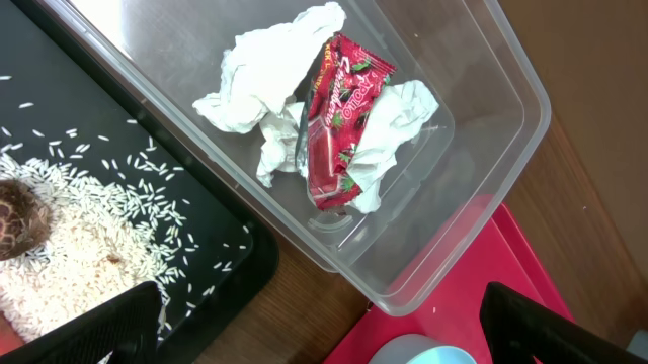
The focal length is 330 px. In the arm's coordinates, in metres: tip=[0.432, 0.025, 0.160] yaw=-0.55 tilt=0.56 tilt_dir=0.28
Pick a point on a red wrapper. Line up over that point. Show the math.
Red wrapper: pixel (339, 111)
Going straight down, the gripper lands at: (235, 215)
Error right in the picture ~ 0.068 m
Error up in the picture ~ 0.078 m
Picture right, in the arm's axes = (cos(yaw), sin(yaw)) = (cos(-0.55), sin(-0.55)) = (0.853, -0.523)
Picture up, in the arm's axes = (-sin(yaw), cos(yaw)) = (0.523, 0.853)
Move = error right * picture right + error up * picture up = 0.068 * (0.853, -0.523) + 0.078 * (0.523, 0.853) = (0.099, 0.031) m
Target = tip + move = (0.432, 0.025) + (0.099, 0.031) = (0.531, 0.056) m
Length of the move = sqrt(0.099**2 + 0.031**2) = 0.104 m
Lined up already (within 0.02 m)? 0.104 >= 0.02, so no
